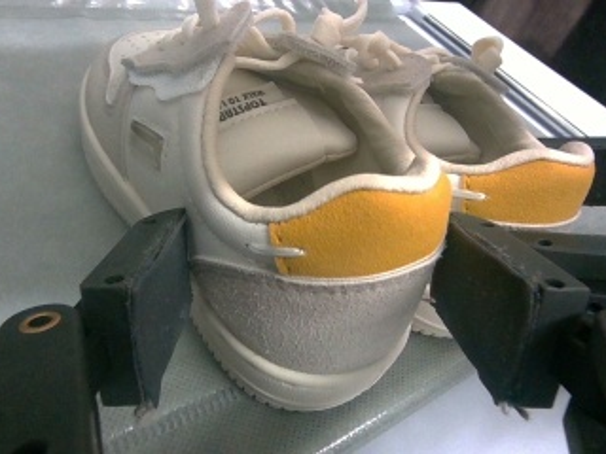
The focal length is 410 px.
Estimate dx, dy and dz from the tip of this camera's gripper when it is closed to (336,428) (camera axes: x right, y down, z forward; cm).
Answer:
(0.7, 5.4, 0.3)

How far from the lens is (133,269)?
69 mm

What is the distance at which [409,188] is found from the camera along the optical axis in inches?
3.12

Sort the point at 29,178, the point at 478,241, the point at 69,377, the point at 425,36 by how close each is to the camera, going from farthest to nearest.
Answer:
the point at 425,36 → the point at 29,178 → the point at 478,241 → the point at 69,377

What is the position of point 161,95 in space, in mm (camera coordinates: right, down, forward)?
(-34, -32, 96)

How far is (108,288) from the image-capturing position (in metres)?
0.063

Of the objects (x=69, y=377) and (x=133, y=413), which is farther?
(x=133, y=413)

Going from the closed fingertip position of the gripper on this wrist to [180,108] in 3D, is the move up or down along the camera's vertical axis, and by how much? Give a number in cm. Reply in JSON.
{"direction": "up", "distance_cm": 2.8}

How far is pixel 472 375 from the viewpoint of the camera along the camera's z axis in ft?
0.478

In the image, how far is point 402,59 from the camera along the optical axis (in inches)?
4.62

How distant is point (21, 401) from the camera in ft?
0.158

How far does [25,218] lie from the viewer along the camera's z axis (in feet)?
0.416

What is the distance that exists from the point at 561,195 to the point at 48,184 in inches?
6.50

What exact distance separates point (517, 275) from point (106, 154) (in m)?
0.117

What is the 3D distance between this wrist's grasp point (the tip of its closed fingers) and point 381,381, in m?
0.054

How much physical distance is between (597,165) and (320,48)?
0.112 meters

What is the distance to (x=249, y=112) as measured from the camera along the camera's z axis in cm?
9.9

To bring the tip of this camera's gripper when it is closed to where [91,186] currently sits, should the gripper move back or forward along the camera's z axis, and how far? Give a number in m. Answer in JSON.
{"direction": "forward", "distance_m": 0.031}

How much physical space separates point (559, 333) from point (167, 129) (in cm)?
8.8

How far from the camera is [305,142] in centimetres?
9.9

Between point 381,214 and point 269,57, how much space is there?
5.5 cm

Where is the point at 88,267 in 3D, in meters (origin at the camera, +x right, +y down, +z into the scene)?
(-0.067, 0.013, 0.123)

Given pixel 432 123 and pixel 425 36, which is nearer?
pixel 432 123

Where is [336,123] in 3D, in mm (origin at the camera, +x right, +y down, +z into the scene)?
(8, -26, 103)

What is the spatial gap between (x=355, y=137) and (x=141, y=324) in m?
0.066

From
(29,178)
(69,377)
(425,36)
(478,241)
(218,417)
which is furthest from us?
(425,36)
